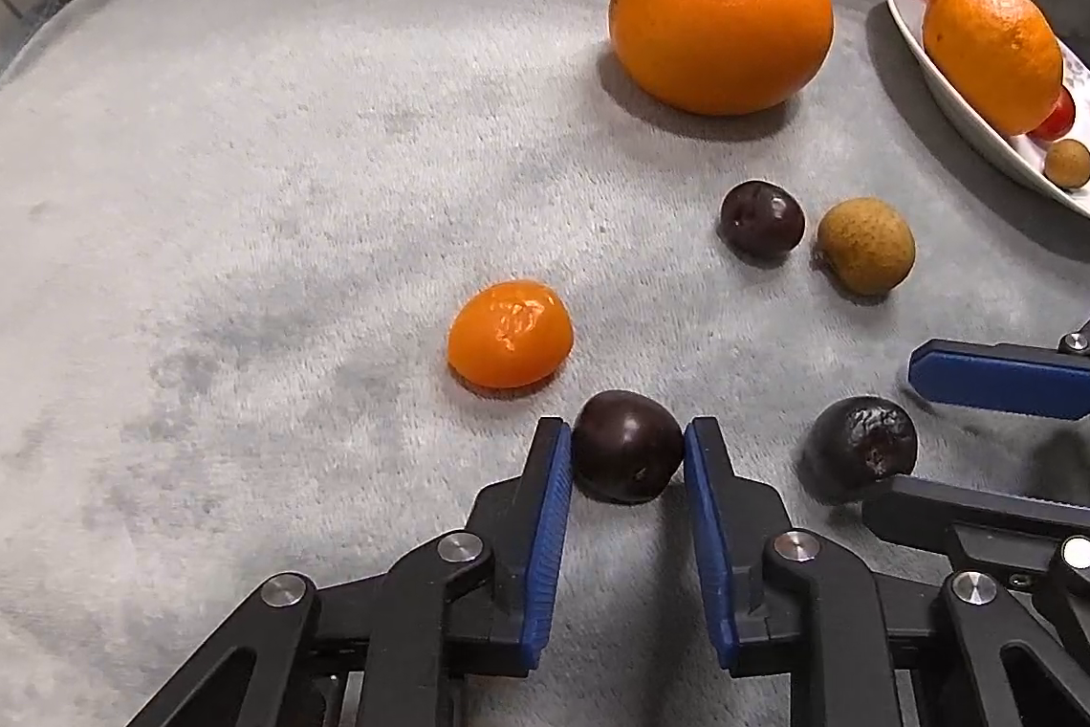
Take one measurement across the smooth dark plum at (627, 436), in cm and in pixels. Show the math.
Actual size ~ 2.4 cm
Endpoints: (627, 391), (627, 505)
Apparent size = 505 - 391 = 114 px
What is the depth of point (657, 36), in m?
0.158
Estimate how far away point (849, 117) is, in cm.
21.2
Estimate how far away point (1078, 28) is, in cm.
30.9
